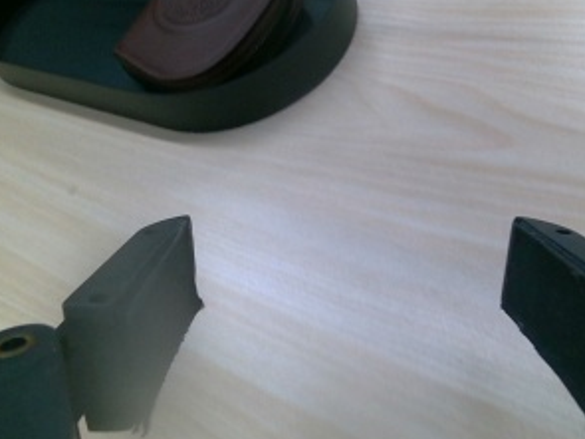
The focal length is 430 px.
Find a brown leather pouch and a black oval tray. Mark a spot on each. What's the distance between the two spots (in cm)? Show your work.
Brown leather pouch: at (217, 20), depth: about 22.5 cm
Black oval tray: at (44, 24), depth: about 32.9 cm
Difference in the image plane: about 16.2 cm
Depth difference = 32.9 - 22.5 = 10.4 cm
Total distance = sqrt(difference in the image plane^2 + depth difference^2) = sqrt(16.2^2 + 10.4^2) = 19.3 cm
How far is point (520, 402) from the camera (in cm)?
13.8
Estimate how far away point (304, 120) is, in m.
0.218
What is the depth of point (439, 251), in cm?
16.8
